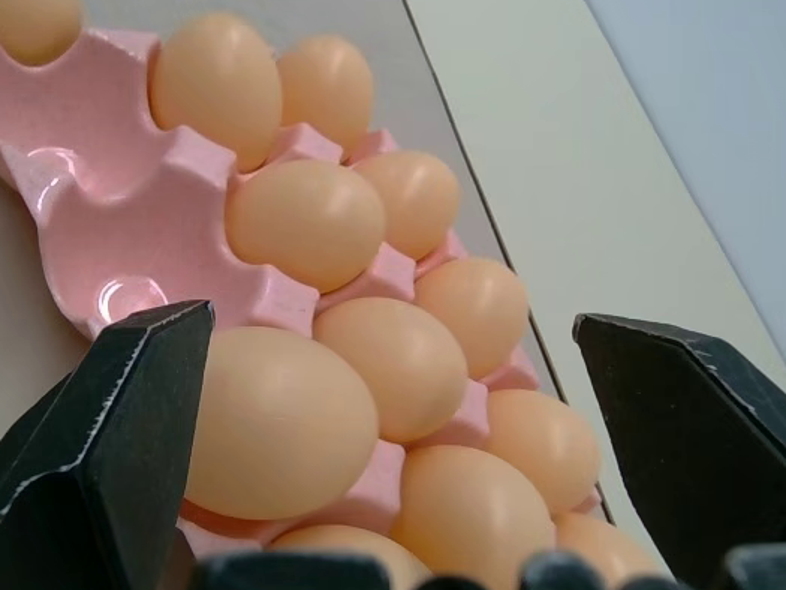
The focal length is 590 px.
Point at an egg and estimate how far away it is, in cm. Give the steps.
Location: (279, 421)
Edge pixels: (273, 519), (303, 336)
Size in pixels = √((303 - 273)² + (519 - 336)²) = 185 px
Actual size ≈ 3.6 cm
Distance from the camera = focal length × actual size / size in pixels = 590 × 3.6 / 185 = 11.5 cm
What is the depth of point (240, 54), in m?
0.168
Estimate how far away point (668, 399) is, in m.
0.076
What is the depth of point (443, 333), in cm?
15.6
